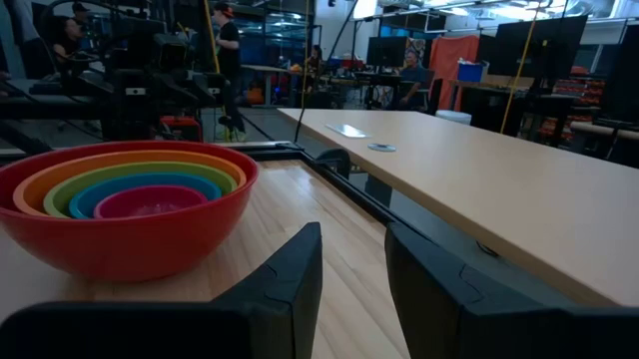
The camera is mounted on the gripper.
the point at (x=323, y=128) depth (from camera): 0.987 m
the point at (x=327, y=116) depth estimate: 1.206 m
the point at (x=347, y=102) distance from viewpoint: 3.864 m
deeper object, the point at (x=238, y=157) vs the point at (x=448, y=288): the point at (x=238, y=157)
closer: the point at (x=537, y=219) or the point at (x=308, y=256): the point at (x=308, y=256)
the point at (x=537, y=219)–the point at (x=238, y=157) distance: 0.452 m
